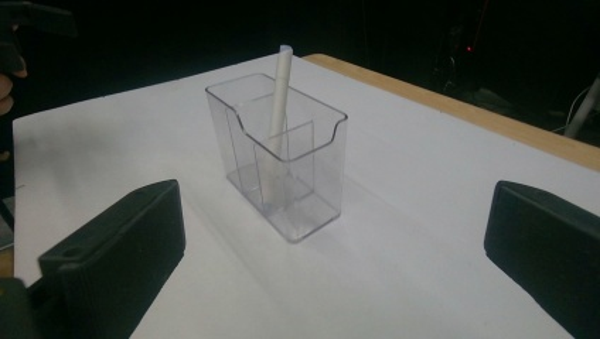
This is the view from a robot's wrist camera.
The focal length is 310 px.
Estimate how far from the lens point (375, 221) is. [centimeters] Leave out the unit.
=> 28.4
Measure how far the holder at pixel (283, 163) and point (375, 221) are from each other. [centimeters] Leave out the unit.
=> 12.2
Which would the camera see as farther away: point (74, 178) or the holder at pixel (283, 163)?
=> point (74, 178)
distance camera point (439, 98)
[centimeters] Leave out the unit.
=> 53.5
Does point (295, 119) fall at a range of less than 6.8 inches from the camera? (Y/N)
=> N
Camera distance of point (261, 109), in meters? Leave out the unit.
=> 0.280
